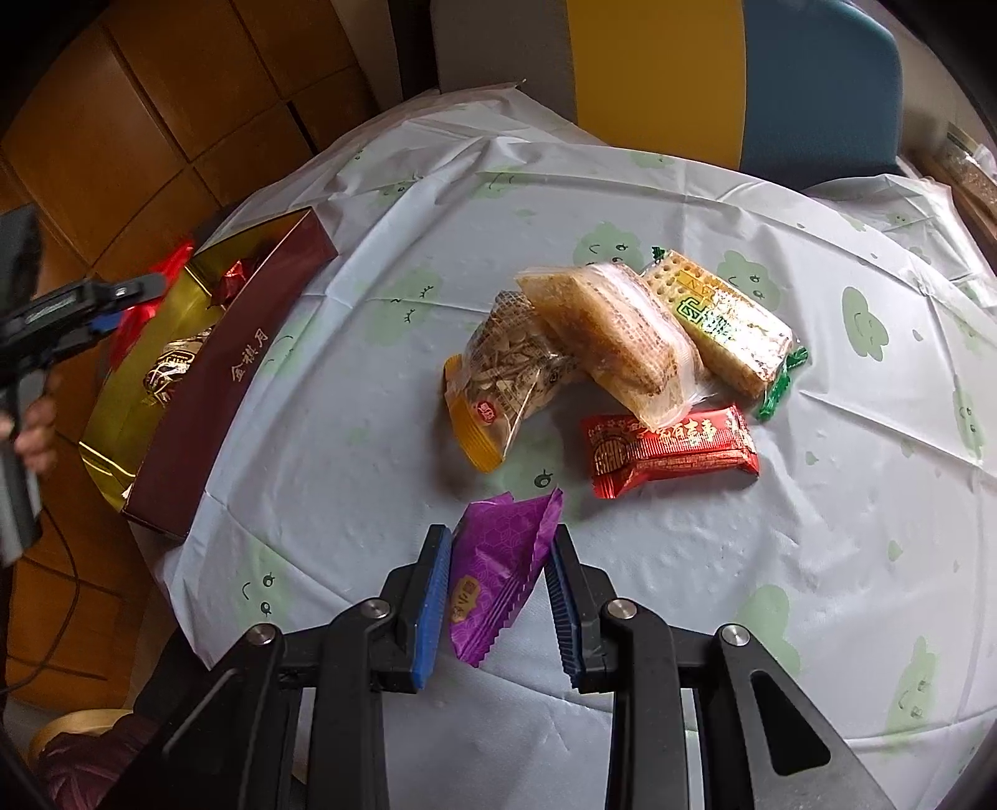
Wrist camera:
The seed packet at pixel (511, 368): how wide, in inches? 2.3
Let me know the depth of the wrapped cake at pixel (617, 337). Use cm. 13.5
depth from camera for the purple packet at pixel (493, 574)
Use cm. 10.2
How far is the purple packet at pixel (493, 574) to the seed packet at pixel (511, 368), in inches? 3.3
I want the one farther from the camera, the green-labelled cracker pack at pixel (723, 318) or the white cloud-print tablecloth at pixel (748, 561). green-labelled cracker pack
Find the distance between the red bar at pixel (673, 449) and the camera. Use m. 0.140
